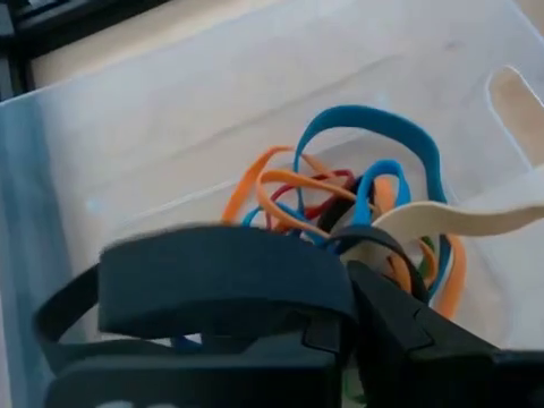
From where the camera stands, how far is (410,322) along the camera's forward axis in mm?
65

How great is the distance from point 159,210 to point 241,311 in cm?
13.9

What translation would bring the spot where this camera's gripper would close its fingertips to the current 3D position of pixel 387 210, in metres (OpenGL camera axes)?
(0.026, 0.018, -0.035)

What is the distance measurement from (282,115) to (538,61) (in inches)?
5.83

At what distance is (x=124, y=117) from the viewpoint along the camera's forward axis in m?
0.23

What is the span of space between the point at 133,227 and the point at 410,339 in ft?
0.56

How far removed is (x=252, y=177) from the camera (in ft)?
0.63

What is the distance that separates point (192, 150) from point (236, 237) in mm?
144

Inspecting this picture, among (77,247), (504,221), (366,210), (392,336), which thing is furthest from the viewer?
(77,247)

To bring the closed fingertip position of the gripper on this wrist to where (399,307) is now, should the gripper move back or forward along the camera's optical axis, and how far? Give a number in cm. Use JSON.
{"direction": "back", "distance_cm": 3.6}

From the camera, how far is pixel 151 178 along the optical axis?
0.684 ft

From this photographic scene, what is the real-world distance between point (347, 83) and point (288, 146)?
54 millimetres

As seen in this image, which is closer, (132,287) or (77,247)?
(132,287)

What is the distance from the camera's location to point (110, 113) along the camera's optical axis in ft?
0.76

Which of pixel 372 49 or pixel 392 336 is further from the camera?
pixel 372 49

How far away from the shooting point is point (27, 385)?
156mm

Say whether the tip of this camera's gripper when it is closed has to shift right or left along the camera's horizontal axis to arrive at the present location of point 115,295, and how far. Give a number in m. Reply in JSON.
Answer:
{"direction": "left", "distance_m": 0.050}

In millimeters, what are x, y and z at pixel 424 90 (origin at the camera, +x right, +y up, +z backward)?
(86, 64, -199)

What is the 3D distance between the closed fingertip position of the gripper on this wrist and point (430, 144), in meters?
0.09

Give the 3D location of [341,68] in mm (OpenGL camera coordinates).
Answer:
(42, 80, -215)

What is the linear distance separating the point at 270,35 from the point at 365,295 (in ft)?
0.66

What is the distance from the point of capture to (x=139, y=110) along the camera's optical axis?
229 millimetres

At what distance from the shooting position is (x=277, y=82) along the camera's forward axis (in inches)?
8.64

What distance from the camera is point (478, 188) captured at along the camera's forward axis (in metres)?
0.17

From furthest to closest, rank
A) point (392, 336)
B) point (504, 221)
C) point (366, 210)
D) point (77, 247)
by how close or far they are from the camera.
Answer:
point (77, 247) → point (366, 210) → point (504, 221) → point (392, 336)

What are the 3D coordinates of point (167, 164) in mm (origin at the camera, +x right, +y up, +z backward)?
(-58, 22, -210)

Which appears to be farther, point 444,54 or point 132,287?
point 444,54
